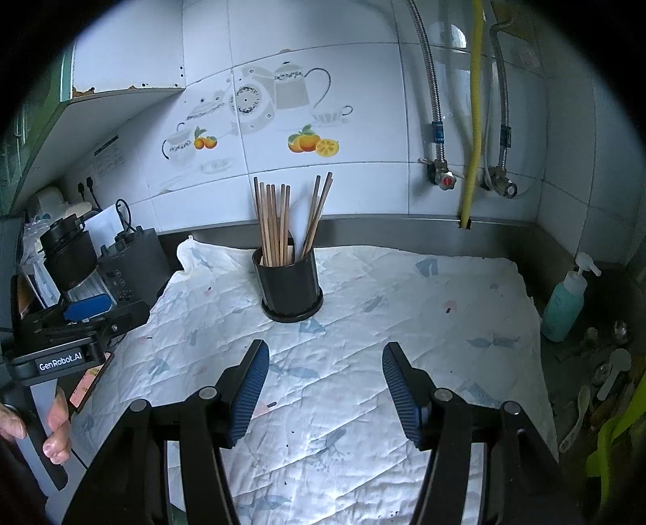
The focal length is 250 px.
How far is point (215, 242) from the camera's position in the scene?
22.06 inches

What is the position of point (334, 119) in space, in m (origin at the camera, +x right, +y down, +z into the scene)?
(0.018, -0.298, 0.395)

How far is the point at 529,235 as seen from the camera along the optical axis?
1.362ft

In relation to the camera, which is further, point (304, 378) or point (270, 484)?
point (304, 378)

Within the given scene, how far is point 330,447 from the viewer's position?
0.763ft

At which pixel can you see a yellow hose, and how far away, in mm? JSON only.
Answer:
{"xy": [476, 128], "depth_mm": 316}

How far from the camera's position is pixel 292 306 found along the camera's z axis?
40.5cm

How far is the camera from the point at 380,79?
0.33 m

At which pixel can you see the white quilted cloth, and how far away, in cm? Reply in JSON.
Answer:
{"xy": [403, 315], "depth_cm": 39.9}

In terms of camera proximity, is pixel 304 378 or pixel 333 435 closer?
pixel 333 435

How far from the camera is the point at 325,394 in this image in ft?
0.97

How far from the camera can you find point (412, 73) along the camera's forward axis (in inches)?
12.37

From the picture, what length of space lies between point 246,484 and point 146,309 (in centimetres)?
21.5

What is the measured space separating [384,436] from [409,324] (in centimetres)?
19.3

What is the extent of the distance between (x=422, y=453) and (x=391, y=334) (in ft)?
0.64

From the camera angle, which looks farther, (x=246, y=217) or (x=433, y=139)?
(x=246, y=217)

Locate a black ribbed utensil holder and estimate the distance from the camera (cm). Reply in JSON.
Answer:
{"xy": [288, 285], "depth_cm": 37.8}

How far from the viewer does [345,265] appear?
1.689 feet

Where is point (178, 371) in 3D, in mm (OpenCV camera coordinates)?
(-240, 153, 334)

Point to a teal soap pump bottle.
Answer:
[565, 301]

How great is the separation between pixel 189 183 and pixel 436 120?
0.56 metres
